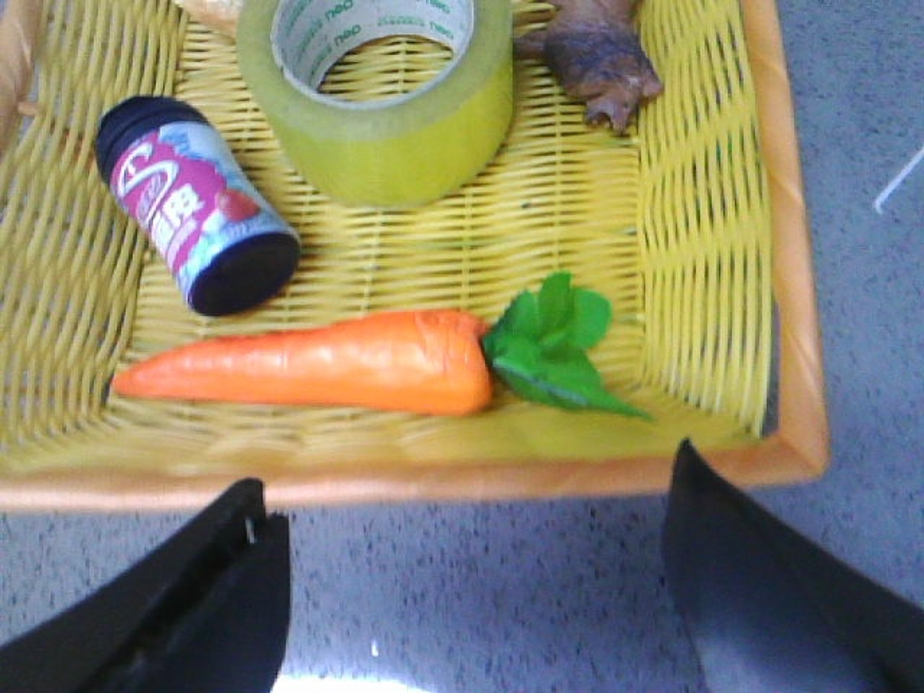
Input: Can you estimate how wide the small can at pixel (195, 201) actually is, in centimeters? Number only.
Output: 4.3
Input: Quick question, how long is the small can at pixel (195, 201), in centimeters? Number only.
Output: 9.2
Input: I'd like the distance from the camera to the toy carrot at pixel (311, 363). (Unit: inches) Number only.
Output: 9.9
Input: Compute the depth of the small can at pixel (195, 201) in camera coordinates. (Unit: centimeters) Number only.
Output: 26.1
